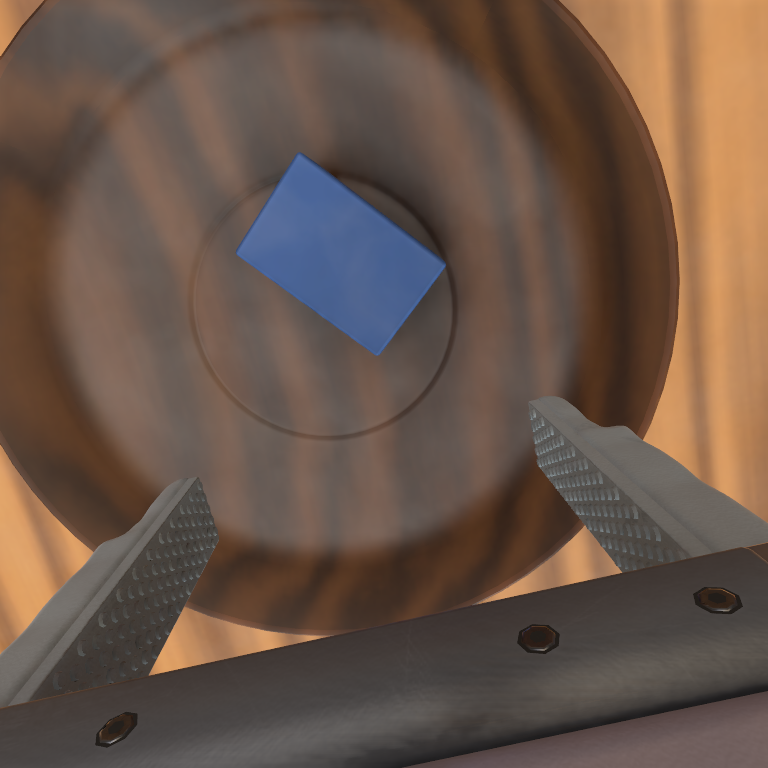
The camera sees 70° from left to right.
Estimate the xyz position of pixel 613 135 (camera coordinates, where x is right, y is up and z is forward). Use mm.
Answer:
(104, 113, 249)

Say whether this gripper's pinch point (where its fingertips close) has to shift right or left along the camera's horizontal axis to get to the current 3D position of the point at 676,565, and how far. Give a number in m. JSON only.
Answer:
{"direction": "right", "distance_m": 0.042}

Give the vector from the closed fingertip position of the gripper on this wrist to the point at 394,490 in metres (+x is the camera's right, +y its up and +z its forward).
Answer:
(0.011, -0.038, 0.160)

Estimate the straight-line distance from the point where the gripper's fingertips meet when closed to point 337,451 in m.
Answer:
0.17

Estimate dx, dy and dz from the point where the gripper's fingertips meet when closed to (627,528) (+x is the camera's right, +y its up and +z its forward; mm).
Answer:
(54, 0, -71)

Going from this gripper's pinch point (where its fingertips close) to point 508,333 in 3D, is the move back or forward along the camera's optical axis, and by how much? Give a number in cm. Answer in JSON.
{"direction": "forward", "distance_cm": 13.2}

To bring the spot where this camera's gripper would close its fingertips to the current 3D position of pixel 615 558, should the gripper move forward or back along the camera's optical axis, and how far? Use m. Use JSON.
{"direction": "back", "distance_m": 0.060}

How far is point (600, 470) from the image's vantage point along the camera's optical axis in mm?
123

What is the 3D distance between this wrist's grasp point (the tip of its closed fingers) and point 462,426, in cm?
15.8

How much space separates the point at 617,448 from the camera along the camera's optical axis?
0.423 ft

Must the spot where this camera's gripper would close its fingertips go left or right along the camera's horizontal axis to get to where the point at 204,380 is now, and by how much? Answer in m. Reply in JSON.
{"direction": "left", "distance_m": 0.106}

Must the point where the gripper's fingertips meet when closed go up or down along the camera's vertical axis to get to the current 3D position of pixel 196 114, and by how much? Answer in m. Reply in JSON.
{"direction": "up", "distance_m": 0.172}

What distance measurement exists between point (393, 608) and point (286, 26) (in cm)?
31.6

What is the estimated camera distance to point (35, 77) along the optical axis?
0.841ft

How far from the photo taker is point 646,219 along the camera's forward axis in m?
0.26

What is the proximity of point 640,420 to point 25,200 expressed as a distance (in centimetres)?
33.5

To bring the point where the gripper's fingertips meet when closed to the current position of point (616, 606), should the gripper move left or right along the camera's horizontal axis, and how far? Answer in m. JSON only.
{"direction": "right", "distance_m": 0.032}

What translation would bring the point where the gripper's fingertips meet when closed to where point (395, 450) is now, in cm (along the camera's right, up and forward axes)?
(1.2, -1.2, 15.9)

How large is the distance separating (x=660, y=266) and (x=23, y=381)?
0.34 m

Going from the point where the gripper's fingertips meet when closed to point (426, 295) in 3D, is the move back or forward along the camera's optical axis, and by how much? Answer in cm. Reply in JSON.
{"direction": "forward", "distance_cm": 13.8}
